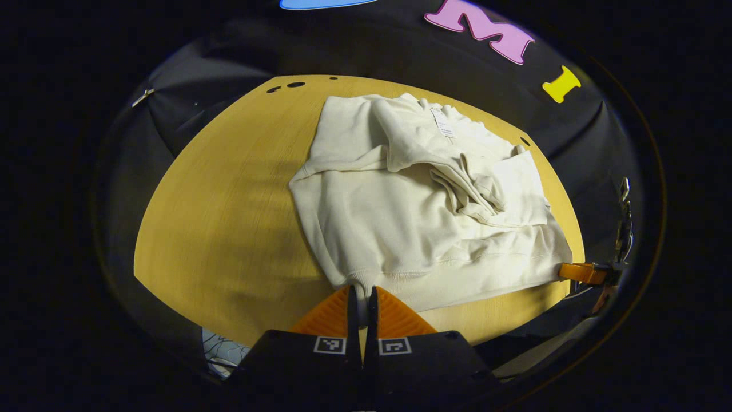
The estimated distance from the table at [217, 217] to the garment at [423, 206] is twenty-six centimetres.
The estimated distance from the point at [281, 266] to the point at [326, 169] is fourteen centimetres.
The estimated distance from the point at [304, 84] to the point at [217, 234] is fifty-one centimetres.
